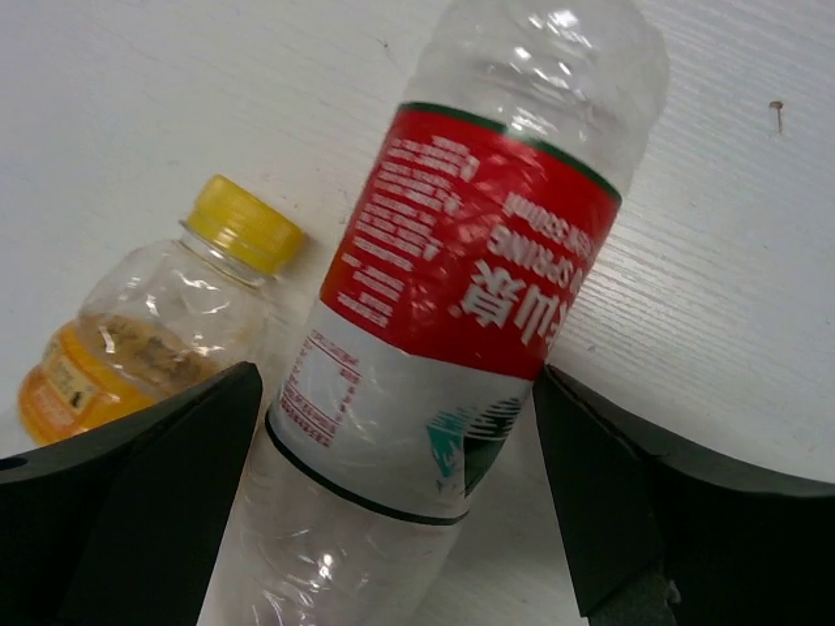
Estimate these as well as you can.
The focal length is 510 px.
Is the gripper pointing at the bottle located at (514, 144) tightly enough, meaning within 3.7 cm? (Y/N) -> N.
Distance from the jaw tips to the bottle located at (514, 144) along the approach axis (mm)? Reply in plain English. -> Looking down the gripper's axis, the fingertips are behind the bottle located at (514, 144) by 17 mm.
